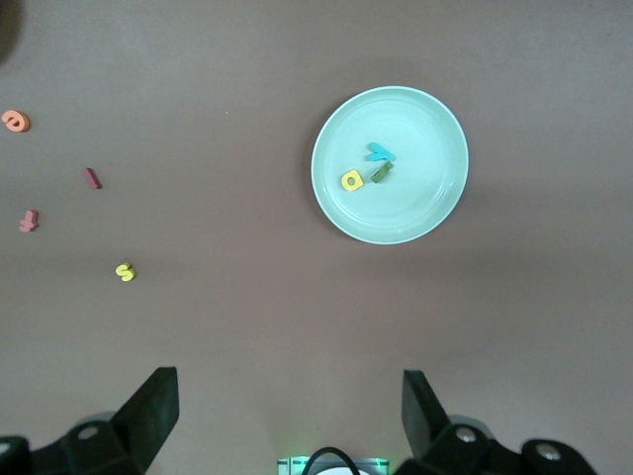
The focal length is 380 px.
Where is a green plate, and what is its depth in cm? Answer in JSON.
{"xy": [421, 203], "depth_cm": 51.6}
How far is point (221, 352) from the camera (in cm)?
60.0
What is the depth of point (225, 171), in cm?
50.7
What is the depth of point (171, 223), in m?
0.53
